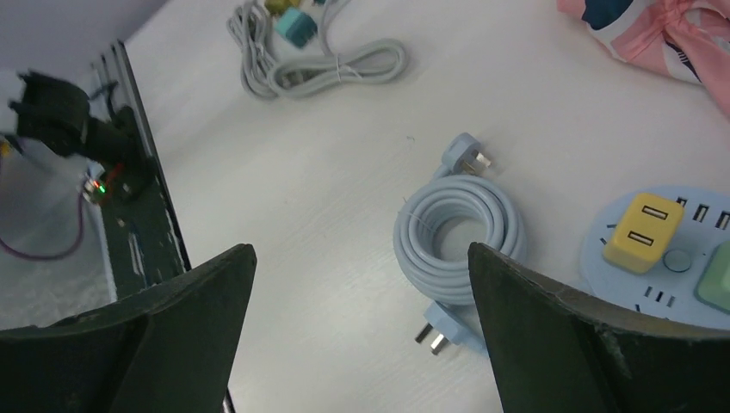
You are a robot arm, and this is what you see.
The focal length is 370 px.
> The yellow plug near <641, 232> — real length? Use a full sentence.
The object referred to as the yellow plug near <641, 232> is roughly 4.9 centimetres long.
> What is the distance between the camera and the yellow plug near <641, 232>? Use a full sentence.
In camera coordinates, the yellow plug near <641, 232> has a depth of 21.7 centimetres.
